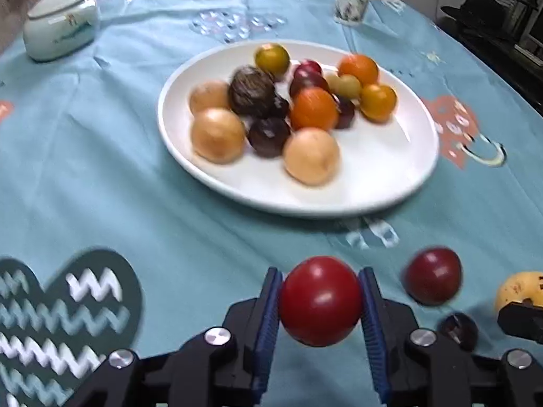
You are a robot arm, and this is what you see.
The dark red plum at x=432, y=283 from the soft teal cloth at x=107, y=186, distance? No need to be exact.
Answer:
10 in
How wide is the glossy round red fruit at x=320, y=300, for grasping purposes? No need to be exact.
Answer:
1 in
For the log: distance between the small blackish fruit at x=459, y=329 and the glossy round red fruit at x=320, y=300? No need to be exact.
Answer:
5 in
